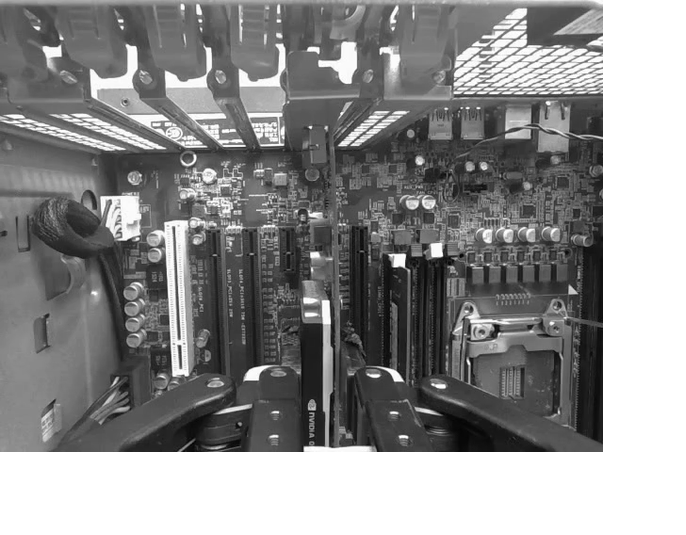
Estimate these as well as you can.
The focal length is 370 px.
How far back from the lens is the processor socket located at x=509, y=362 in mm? 224 millimeters
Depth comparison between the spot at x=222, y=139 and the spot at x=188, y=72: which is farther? The spot at x=222, y=139
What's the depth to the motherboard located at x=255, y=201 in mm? 213 millimeters
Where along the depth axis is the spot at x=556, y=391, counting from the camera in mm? 228 millimeters
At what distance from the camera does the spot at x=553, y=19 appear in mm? 78 millimeters
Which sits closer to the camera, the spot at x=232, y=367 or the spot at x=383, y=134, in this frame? The spot at x=383, y=134
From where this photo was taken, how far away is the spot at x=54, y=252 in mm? 163 millimeters
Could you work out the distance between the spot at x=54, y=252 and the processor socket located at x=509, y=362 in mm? 254 millimeters
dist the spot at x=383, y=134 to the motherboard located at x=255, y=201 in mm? 84 millimeters
